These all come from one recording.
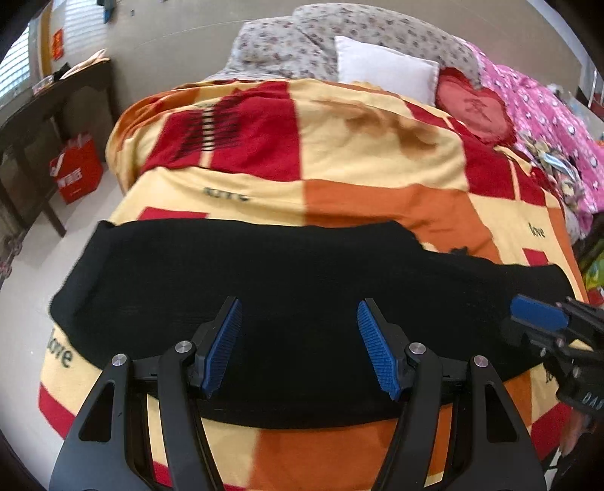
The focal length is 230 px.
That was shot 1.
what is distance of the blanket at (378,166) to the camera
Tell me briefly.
It's roughly 27.9 centimeters from the lens.
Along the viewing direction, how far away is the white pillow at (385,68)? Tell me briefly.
Depth: 57.9 centimeters.
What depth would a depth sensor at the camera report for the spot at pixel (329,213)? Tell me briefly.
Around 21.9 centimeters.
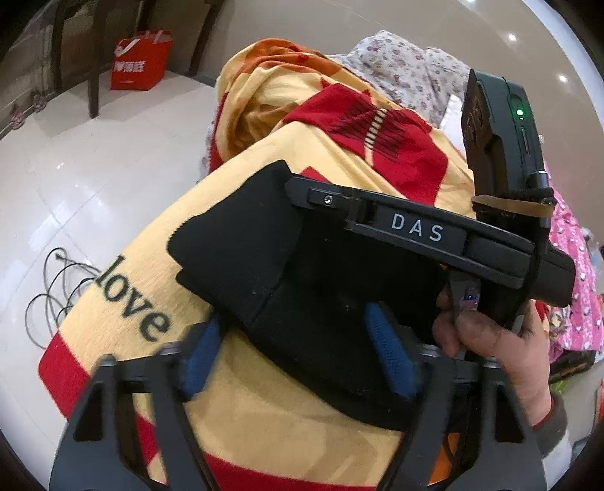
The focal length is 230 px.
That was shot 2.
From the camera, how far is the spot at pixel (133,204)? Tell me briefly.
Depth: 63.2 centimeters.
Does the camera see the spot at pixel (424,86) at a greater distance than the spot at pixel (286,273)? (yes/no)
yes
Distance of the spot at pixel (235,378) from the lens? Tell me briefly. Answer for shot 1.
Approximately 11.8 centimeters.
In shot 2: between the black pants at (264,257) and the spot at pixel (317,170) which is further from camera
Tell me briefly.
The spot at pixel (317,170) is the farther one.
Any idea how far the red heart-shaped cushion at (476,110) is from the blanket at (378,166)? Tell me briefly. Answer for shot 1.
About 78.3 centimeters apart.
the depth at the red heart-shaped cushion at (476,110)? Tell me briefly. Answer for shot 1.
58.3 centimeters, roughly.
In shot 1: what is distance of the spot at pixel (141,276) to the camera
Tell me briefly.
About 14.6 centimeters.
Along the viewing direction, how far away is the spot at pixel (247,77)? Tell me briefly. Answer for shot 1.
66.7 centimeters.
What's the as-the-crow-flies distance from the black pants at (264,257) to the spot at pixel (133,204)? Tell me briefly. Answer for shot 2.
My estimate is 76.8 centimeters.
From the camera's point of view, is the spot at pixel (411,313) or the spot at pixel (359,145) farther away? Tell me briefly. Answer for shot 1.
The spot at pixel (359,145), it's more distant.
